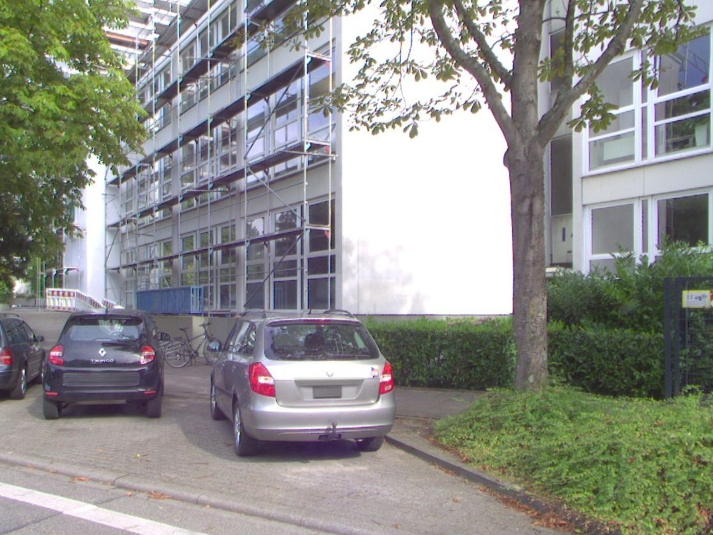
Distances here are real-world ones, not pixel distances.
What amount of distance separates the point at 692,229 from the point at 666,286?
11.8 metres

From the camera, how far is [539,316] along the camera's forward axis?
7.02 m

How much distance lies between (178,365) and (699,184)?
525 inches

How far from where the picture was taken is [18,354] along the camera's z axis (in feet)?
32.6

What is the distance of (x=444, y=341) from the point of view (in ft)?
38.9

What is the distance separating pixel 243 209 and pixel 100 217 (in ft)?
43.3

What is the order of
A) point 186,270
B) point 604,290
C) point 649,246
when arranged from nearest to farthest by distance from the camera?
point 604,290 < point 649,246 < point 186,270

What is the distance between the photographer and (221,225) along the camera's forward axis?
21.2m

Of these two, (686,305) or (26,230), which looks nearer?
(686,305)

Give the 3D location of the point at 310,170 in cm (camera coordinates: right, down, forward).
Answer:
(-126, -246, 1672)

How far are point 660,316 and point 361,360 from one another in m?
6.83

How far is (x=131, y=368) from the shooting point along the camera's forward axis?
8453 millimetres

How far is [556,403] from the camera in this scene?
21.3 feet

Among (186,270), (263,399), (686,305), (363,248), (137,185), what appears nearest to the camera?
(263,399)

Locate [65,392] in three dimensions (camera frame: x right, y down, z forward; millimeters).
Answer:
(-3991, 1644, 8140)

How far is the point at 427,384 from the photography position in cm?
1188

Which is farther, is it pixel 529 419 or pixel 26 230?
pixel 26 230

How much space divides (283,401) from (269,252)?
12382 millimetres

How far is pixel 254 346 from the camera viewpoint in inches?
251

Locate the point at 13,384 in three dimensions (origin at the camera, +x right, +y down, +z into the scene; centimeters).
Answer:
(-575, 187, 988)

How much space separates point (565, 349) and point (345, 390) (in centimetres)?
590

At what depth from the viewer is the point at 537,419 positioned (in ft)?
21.2
